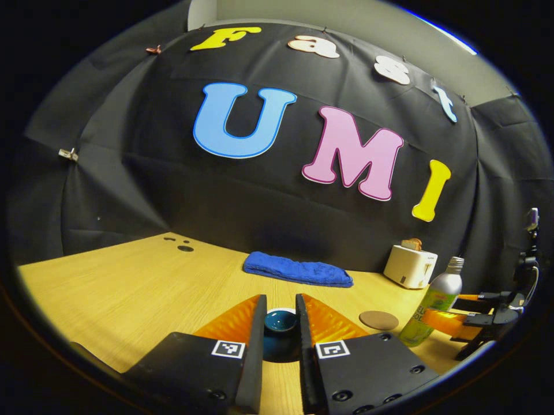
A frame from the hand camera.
From the lens, the spot at (408,183) is about 63.7 centimetres away.
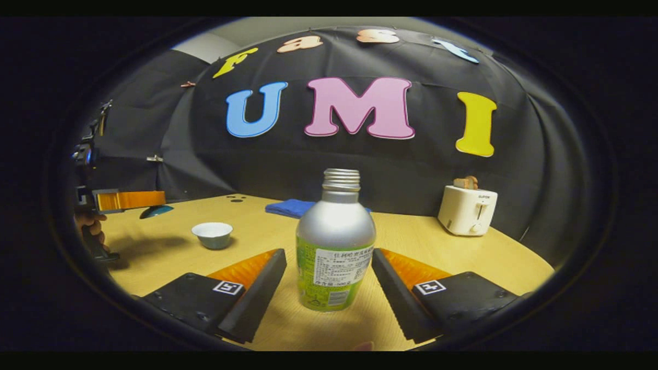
From the lens, the spot at (419,148) is about 48.0 centimetres away.
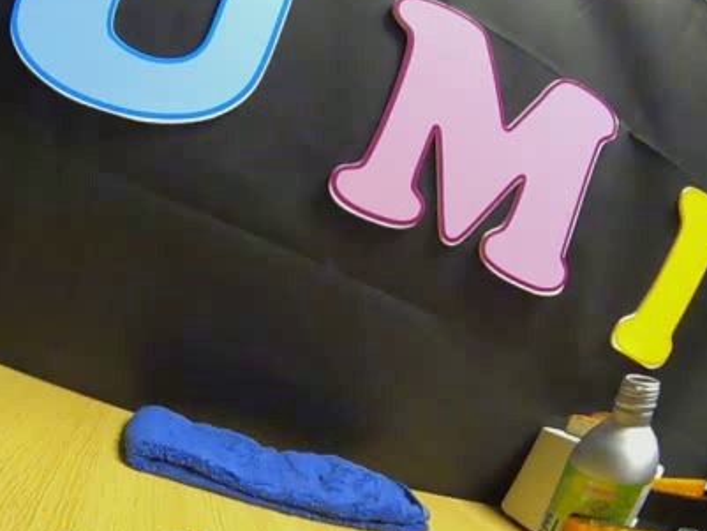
From the lens, the spot at (552,71) is about 75.5 centimetres away.
